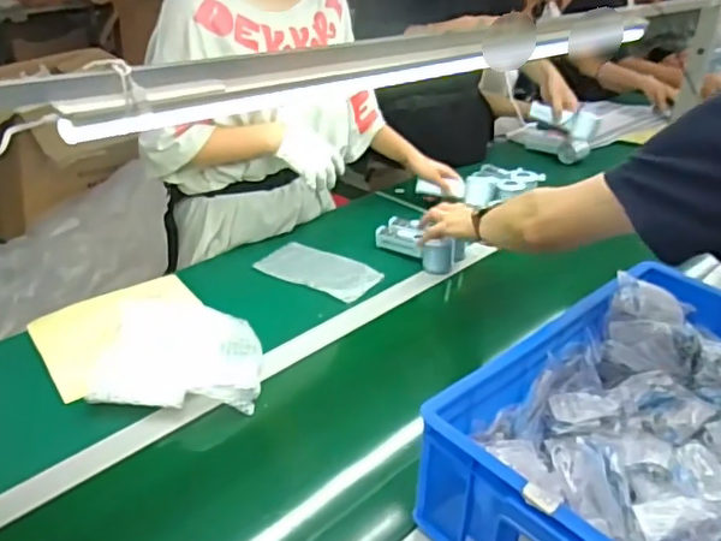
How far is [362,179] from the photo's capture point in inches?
65.69

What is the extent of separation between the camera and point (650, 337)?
2.786ft

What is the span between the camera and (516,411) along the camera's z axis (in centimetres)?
75.7

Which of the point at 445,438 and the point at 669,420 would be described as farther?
the point at 669,420

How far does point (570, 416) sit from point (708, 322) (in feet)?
0.759

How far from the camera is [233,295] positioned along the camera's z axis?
1137 millimetres

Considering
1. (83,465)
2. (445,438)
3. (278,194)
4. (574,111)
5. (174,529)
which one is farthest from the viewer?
(574,111)

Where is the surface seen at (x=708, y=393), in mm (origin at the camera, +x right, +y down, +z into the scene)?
(408, 145, 819)

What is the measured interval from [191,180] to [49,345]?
0.372 m

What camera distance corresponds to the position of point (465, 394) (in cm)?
70.8

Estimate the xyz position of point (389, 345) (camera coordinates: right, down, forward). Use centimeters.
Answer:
(5.5, 14.3, 128.3)

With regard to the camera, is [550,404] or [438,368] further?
[438,368]

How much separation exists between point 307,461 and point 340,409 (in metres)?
0.118

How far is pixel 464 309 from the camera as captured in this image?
4.142 feet

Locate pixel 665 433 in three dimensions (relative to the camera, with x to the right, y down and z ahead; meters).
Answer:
(0.337, 0.181, 0.769)

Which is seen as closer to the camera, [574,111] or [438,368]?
[438,368]

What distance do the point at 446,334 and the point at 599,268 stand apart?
0.967 ft

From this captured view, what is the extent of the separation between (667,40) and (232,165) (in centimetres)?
190.7

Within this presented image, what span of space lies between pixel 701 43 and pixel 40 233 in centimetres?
172.0

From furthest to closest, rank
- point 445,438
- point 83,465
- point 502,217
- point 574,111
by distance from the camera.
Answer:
point 574,111 > point 502,217 > point 83,465 > point 445,438

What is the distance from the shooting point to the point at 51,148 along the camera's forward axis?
1712 mm

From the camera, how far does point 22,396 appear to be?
0.871m

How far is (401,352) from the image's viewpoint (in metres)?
1.286
